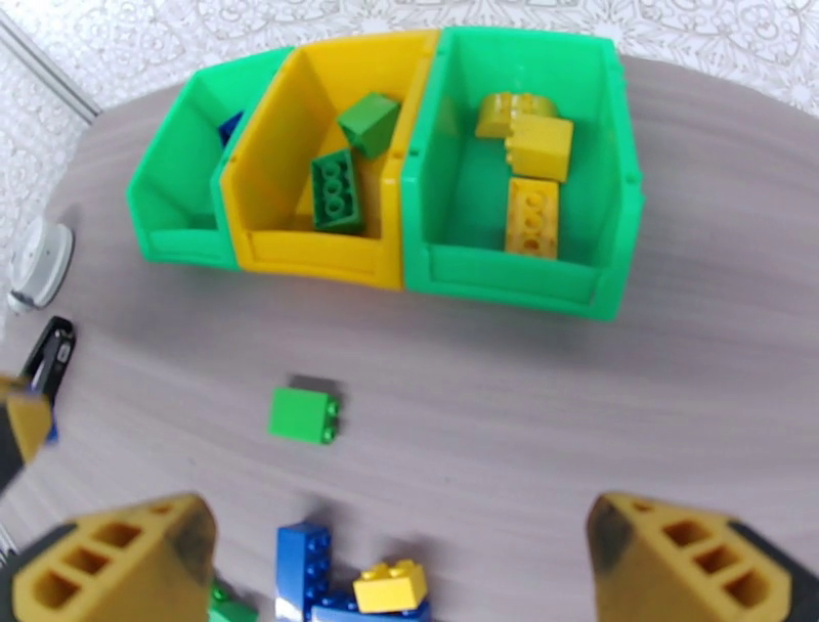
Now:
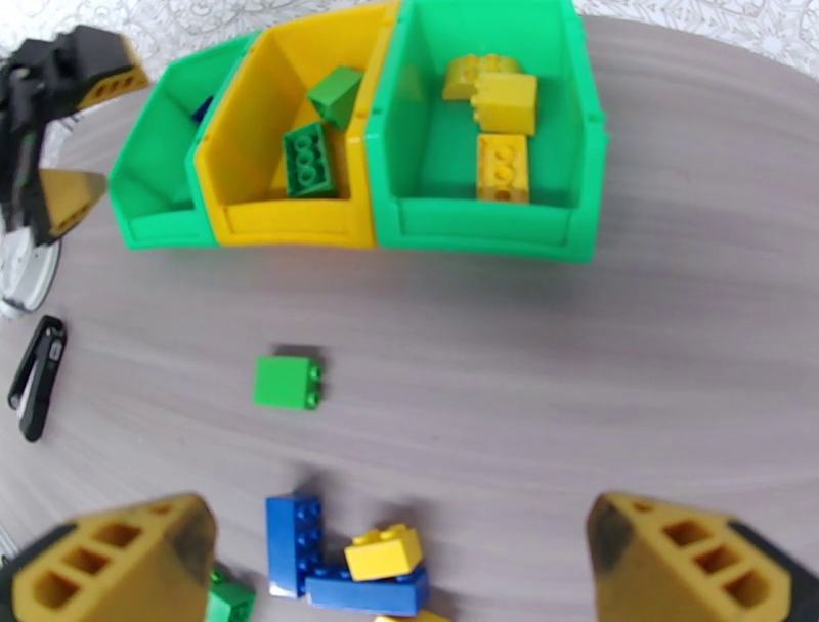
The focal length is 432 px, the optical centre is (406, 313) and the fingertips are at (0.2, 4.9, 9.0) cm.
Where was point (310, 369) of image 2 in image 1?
[328, 405]
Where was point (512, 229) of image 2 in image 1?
[540, 284]
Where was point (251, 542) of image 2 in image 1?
[259, 566]
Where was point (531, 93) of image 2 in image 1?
[567, 140]
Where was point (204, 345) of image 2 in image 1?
[219, 367]
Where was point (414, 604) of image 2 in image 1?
out of view
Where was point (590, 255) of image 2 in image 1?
[615, 314]
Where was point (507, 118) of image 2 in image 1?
[540, 163]
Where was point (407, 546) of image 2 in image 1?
[415, 583]
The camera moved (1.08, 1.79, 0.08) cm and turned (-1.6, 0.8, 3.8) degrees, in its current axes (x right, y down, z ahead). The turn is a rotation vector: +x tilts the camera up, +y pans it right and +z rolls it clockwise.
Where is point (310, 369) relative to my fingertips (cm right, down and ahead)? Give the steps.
Match in image 1: (328, 405)
Lens distortion: small
Without the rotation = (328, 405) rotated by (1.6, -0.8, -3.8) degrees = (328, 398)
Parallax in y = 398 - 369 = 29 px
Pixels from centre = 398 - 313 = 85 px
Depth = (focal length * move down - pixels from centre * move ahead) / parallax = (432 * 1.79 - 85 * 0.08) / 29 = (773.28 - 6.8) / 29 = 766.48 / 29 = 26.4 cm
Right of the camera: about -6.0 cm
Down from the camera: about 3.6 cm
Offset = (right, down, depth) - fingertips = (-6.0, 3.6, 26.4) - (0.2, 4.9, 9.0) = (-6.2, -1.3, 17.4) cm
Between the fingers? no
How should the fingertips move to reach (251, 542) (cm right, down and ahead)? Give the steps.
Match in image 1: (259, 566)
Lens distortion: too large to triangulate
Estimated depth: about 24.5 cm
Right of the camera: about -10.5 cm
Down from the camera: about 15.6 cm
Offset = (right, down, depth) - fingertips = (-10.5, 15.6, 24.5) - (0.2, 4.9, 9.0) = (-10.7, 10.7, 15.5) cm
Between the fingers? no
